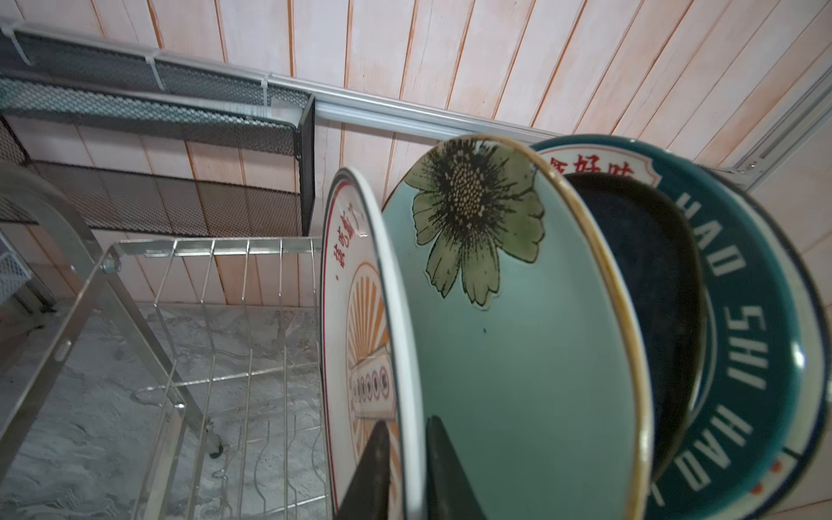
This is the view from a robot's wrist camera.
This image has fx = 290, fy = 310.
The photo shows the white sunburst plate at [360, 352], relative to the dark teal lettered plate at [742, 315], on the left.
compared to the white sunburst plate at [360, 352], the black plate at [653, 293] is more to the right in this shot.
